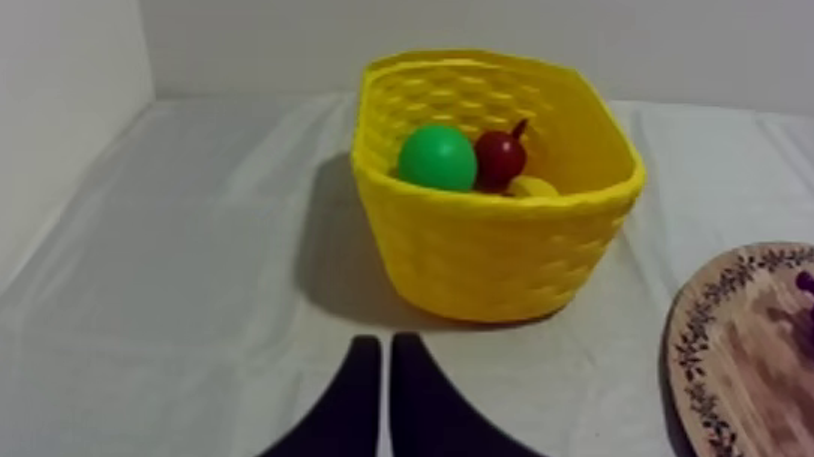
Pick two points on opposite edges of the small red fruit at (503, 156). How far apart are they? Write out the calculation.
True span ≈ 4.3 cm
Endpoints: (477, 156), (526, 156)
Span in pixels = 526 - 477 = 49 px
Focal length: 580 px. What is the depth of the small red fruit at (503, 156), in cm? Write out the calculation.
Distance from the camera = focal length · true span / span in pixels = 580 · 4.3 / 49 = 50.9 cm
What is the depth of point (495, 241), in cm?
33.1
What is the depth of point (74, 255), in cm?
47.6
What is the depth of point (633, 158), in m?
0.345
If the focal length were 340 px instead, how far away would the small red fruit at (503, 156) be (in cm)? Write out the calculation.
Distance from the camera = focal length · true span / span in pixels = 340 · 4.3 / 49 = 29.8 cm
